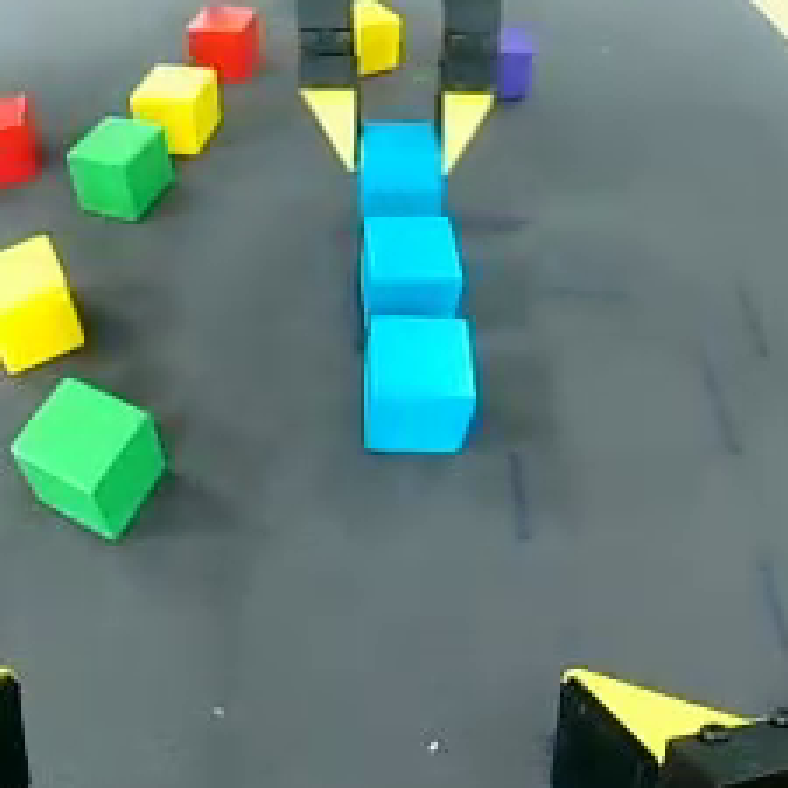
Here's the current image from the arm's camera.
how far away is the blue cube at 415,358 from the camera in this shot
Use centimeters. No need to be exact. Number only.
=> 21
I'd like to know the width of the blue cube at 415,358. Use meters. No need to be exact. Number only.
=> 0.03
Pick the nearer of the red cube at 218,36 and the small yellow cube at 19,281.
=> small yellow cube
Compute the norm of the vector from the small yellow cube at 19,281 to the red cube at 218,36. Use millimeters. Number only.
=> 187
